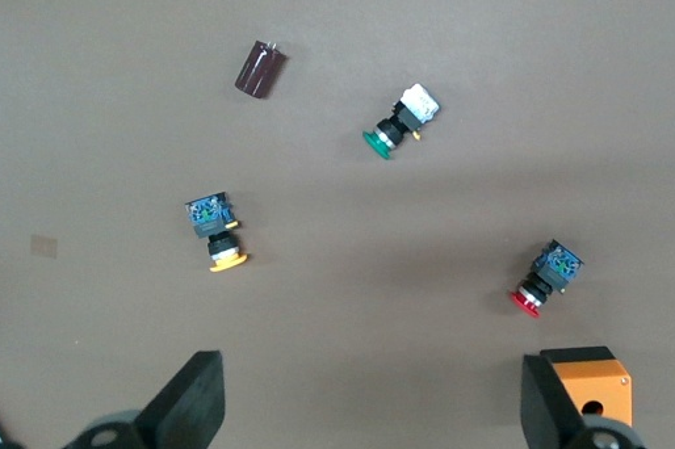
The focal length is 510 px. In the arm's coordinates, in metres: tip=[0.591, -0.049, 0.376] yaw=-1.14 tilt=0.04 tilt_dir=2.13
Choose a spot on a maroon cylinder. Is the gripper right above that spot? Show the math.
Maroon cylinder: pixel (265, 61)
Where the gripper would land: (411, 193)
Offset right in the picture ≈ -0.141 m
Offset up in the picture ≈ 0.137 m
Picture right, in the arm's axes = (cos(yaw), sin(yaw)) = (cos(-1.14), sin(-1.14)) = (0.418, -0.909)
Picture up, in the arm's axes = (-sin(yaw), cos(yaw)) = (0.909, 0.418)
Move = offset right * picture right + offset up * picture up = -0.141 * (0.418, -0.909) + 0.137 * (0.909, 0.418) = (0.066, 0.185) m
New position = tip + move = (0.591, -0.049) + (0.066, 0.185) = (0.657, 0.136) m
Distance to move = sqrt(0.066^2 + 0.185^2) = 0.196 m
Lined up (within 0.02 m)? 0.196 >= 0.02, so no
